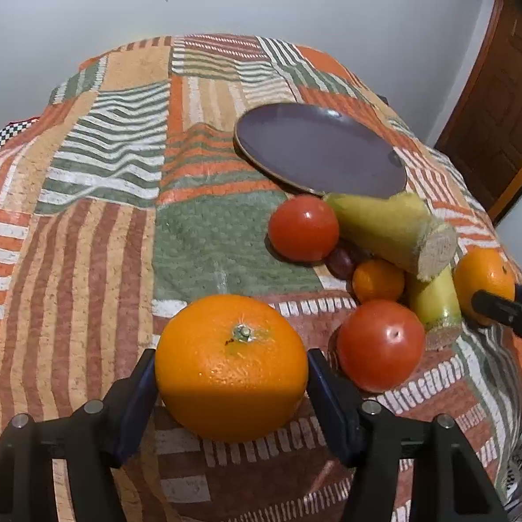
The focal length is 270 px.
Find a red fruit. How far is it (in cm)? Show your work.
Position in the image: (302, 229)
Opposite edges: (278, 207), (329, 252)
Size in the image = √((329 − 278)² + (252 − 207)²) = 68 px
Real size ≈ 4.4 cm
Distance = focal length × real size / size in the image = 270 × 4.4 / 68 = 17.5 cm
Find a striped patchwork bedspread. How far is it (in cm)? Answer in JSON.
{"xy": [119, 207], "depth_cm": 19.7}
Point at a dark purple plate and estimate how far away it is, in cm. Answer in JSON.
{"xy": [317, 149], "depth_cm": 26.5}
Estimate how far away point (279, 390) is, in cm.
9.0
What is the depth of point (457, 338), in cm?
14.1
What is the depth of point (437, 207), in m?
0.239
